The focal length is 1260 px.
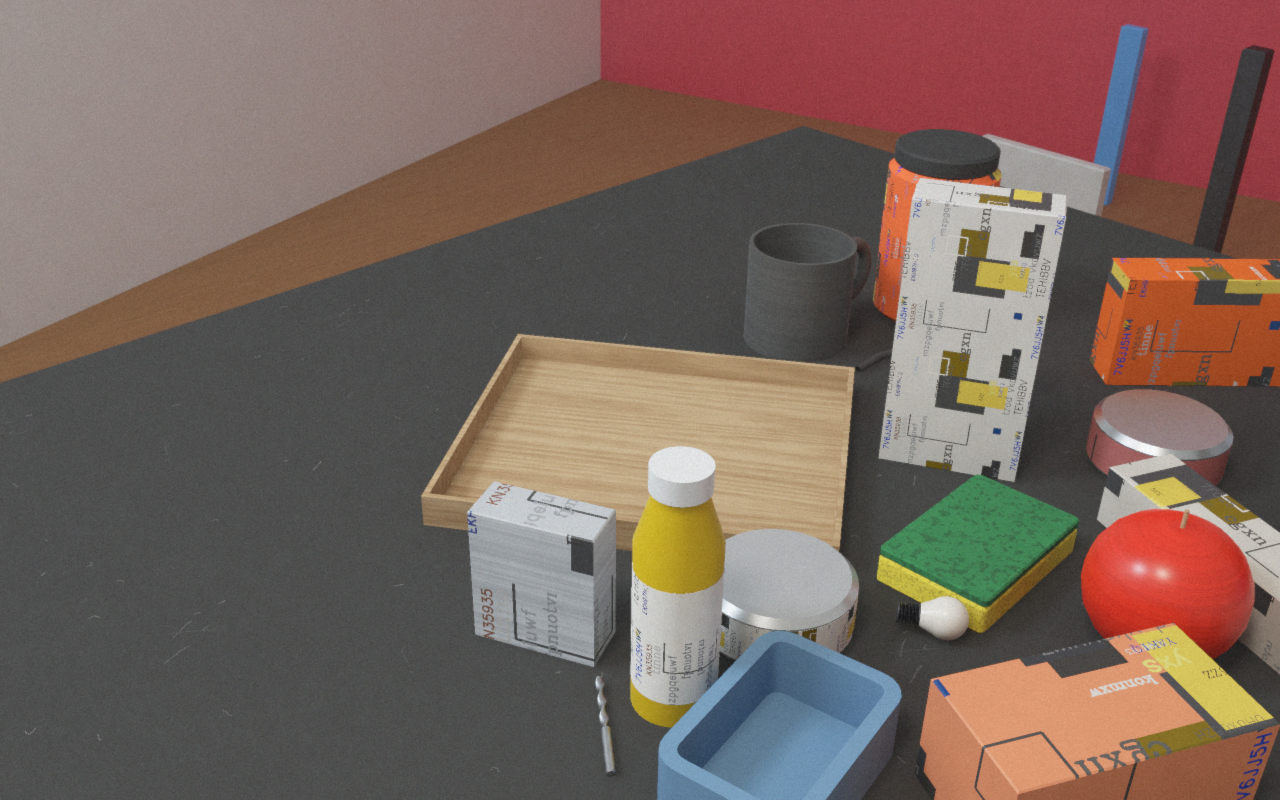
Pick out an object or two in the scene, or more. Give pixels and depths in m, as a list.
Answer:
- tray [642,408]: 0.878 m

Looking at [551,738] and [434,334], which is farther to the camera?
[434,334]

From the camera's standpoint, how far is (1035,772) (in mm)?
515

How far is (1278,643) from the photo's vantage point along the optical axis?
653 mm

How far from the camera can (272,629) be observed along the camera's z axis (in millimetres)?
676

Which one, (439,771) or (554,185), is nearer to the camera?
(439,771)

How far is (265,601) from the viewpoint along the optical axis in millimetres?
696

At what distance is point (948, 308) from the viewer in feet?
2.51

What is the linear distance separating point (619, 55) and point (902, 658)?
4124 millimetres

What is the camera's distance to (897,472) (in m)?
0.82

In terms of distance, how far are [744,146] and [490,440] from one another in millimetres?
651

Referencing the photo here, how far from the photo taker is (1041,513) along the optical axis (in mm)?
737

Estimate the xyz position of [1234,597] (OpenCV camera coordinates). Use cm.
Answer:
(29.2, 9.7, 62.0)

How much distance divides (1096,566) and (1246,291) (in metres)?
0.34

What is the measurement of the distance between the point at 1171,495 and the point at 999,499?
96 millimetres

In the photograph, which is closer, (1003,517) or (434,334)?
(1003,517)

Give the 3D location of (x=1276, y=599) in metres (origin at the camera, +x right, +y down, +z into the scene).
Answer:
(0.327, 0.103, 0.649)

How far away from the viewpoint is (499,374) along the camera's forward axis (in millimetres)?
881
